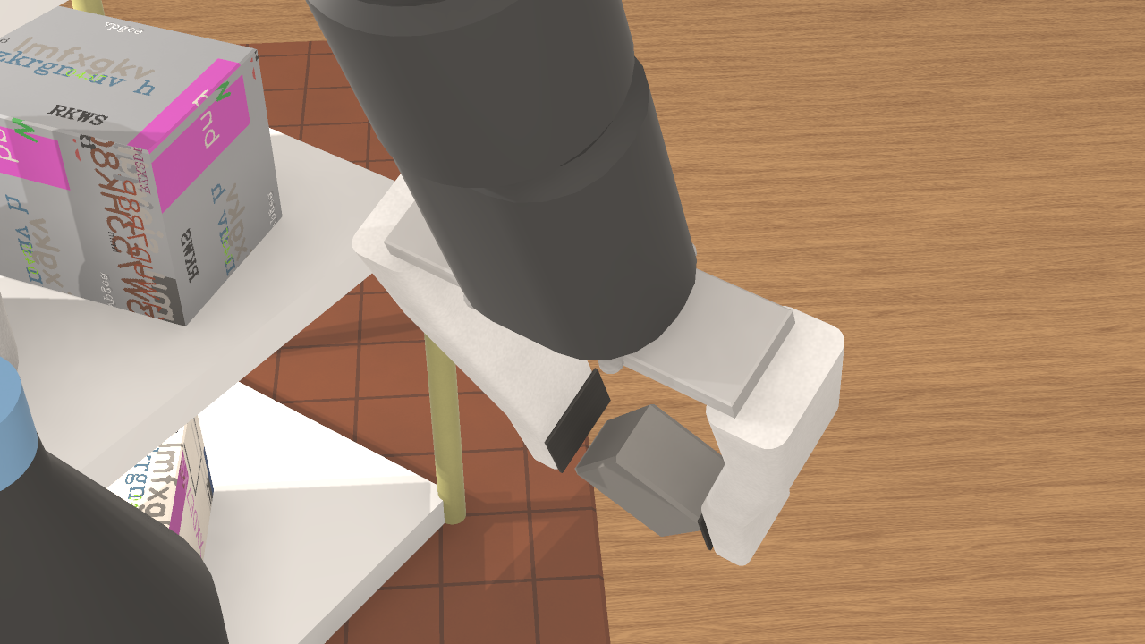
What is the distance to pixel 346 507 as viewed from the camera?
71.0 centimetres

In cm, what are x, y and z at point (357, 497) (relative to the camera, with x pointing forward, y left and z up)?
(71.4, 9.4, -7.7)

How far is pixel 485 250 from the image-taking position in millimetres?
298

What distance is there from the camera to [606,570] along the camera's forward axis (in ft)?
6.221

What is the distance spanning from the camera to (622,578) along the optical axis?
188.7cm

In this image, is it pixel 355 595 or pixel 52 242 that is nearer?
pixel 52 242

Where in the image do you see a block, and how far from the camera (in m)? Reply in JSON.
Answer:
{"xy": [652, 469], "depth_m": 0.400}

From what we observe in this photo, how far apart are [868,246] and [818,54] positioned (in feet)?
1.726

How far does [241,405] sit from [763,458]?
48.0 cm

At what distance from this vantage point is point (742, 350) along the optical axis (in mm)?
318

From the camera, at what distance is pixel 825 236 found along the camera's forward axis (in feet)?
7.786

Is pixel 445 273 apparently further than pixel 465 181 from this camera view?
Yes

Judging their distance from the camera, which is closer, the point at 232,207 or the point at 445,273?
the point at 445,273

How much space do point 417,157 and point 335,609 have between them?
0.434 meters

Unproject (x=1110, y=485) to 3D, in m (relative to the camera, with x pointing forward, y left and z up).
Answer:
(1.995, -0.659, -0.200)

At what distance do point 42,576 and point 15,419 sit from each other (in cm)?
3.7

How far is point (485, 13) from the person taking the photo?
234 millimetres

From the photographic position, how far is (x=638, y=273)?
0.300m
